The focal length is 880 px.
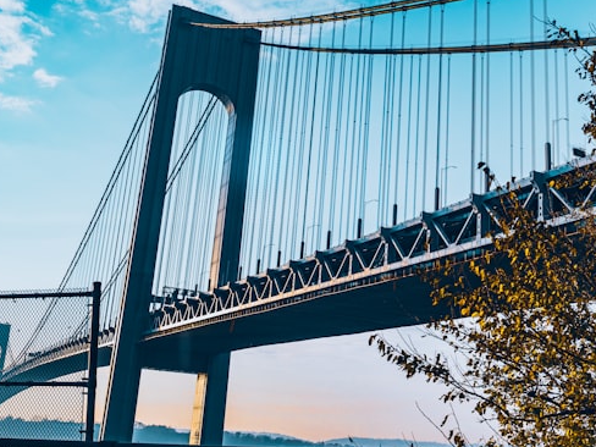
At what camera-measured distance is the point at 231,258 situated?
46057mm

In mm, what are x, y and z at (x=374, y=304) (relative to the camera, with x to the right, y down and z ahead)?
(3121, 3288, 35578)

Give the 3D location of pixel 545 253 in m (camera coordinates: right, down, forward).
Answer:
(2.59, 0.32, 9.02)

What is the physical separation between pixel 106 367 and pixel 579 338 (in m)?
42.7

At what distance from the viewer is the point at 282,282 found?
3917cm

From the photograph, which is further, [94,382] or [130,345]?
[130,345]

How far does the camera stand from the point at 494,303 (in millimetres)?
9229

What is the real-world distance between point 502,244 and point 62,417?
4813 mm

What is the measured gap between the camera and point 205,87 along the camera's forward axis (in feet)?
163

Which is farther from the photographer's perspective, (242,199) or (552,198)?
(242,199)

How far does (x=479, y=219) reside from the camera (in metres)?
26.2

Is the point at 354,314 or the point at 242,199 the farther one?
the point at 242,199

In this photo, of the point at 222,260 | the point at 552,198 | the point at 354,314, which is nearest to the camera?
the point at 552,198

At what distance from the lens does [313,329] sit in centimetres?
4213

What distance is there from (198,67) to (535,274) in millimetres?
42100

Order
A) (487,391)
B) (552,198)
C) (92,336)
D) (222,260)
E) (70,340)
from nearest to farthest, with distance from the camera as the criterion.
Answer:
(92,336)
(487,391)
(70,340)
(552,198)
(222,260)

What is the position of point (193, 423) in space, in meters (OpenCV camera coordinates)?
(-5.24, 10.15, 45.74)

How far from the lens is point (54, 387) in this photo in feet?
29.7

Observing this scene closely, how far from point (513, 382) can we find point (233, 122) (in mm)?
40377

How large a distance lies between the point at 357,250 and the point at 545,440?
25.6 metres

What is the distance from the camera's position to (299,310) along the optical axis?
125ft

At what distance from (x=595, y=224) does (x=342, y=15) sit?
4243 cm

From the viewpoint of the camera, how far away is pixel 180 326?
138 feet
